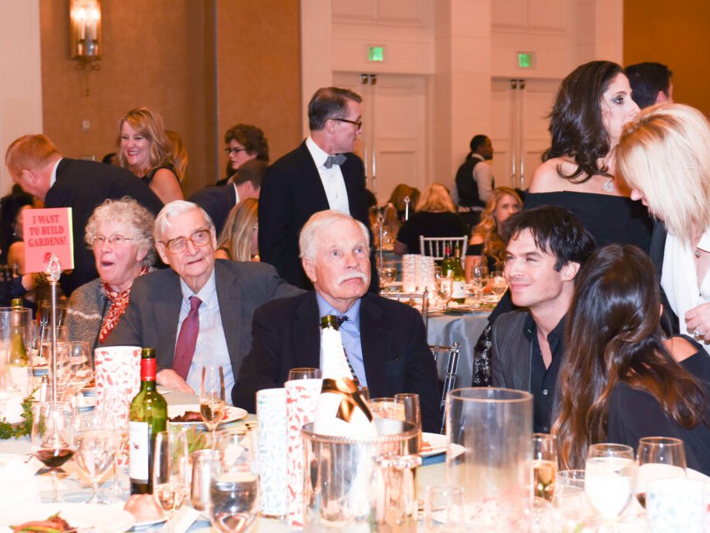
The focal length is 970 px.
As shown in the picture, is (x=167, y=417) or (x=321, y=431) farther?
(x=167, y=417)

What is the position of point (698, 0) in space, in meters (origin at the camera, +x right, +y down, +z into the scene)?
(4.77, -3.69, 13.52)

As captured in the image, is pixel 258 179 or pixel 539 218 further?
pixel 258 179

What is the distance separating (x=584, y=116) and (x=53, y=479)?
7.39ft

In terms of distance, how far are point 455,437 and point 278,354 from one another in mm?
1819

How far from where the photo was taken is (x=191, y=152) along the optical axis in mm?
10360

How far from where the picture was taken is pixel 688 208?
9.33 feet

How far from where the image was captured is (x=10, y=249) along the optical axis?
255 inches

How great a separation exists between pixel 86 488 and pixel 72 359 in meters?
0.74

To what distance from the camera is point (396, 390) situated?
3.10 meters

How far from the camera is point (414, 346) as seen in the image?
10.3 ft

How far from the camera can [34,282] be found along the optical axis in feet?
15.1

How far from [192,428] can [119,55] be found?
349 inches

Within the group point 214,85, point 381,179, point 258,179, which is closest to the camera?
point 258,179

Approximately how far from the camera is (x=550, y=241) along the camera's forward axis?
306 centimetres

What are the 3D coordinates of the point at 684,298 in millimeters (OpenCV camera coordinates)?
(1022, 98, 3019)

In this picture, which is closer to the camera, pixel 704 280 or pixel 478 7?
pixel 704 280

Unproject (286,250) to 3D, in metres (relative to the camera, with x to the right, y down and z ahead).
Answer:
(-0.34, -0.08, 4.81)

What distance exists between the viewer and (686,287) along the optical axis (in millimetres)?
3001

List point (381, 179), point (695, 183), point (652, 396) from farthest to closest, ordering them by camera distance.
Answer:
point (381, 179)
point (695, 183)
point (652, 396)

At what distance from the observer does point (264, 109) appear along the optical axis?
9.77 meters

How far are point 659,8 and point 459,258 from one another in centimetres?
833

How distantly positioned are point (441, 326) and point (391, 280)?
76 cm
